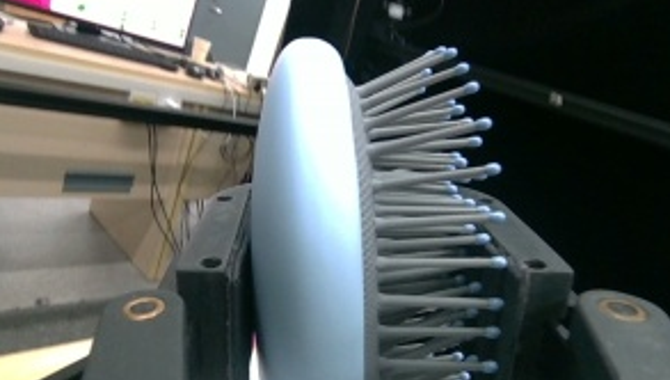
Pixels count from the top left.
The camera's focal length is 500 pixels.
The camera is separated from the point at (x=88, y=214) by 2.011 m.
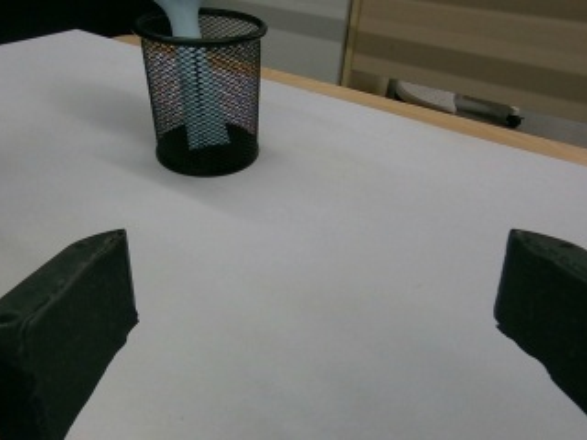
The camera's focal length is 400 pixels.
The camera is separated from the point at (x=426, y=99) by 1.837 m.
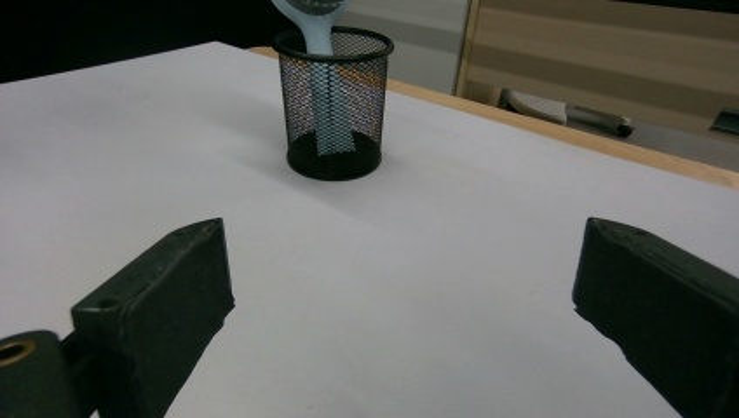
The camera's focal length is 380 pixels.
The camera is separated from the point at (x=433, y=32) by 1.429 m.
